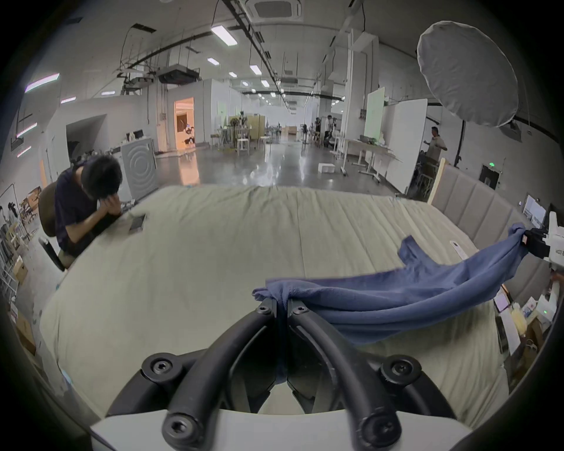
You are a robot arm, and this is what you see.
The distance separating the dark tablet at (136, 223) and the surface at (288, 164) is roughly three hundred thirty-eight centimetres.
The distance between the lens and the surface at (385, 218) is seventy-one centimetres.
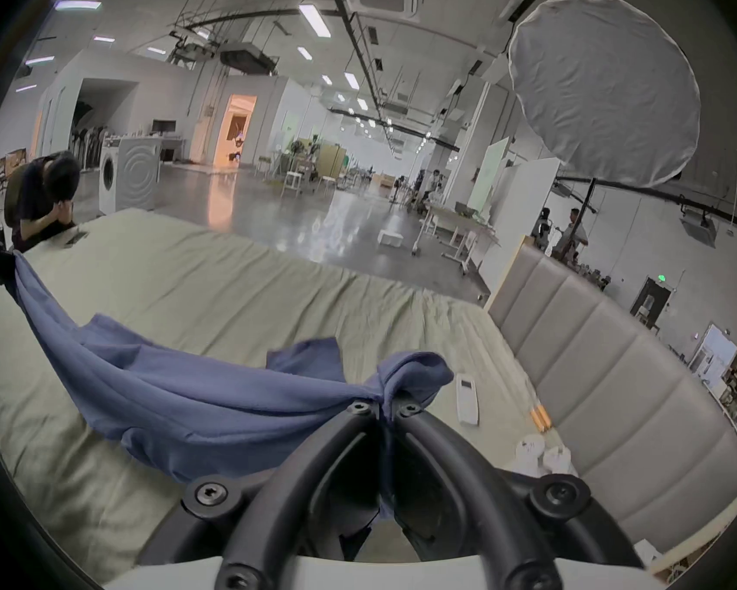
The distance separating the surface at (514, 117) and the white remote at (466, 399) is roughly six hundred sixty-two centimetres.
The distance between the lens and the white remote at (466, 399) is fifty centimetres.
